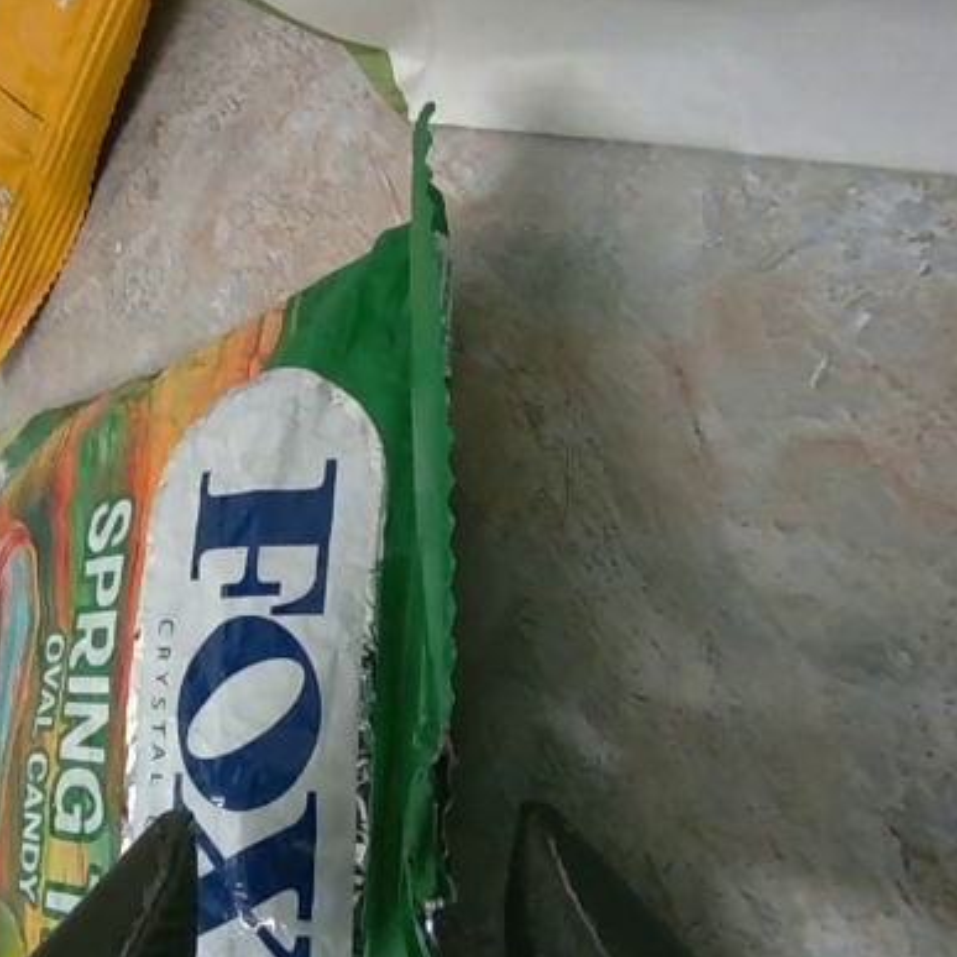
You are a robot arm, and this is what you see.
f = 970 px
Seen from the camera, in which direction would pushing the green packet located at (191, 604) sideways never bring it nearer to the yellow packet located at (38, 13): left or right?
right
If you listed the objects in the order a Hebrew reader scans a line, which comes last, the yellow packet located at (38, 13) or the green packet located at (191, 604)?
the yellow packet
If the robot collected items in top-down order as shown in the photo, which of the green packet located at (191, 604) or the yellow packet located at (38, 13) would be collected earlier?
the yellow packet
